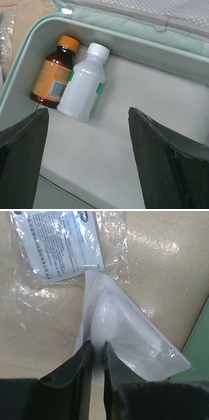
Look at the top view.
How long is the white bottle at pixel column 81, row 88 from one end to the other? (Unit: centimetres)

9.8

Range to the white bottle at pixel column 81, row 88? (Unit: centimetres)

25.3

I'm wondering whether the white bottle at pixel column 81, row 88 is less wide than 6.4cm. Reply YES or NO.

YES

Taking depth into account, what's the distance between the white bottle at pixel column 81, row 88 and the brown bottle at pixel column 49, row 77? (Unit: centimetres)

4.6

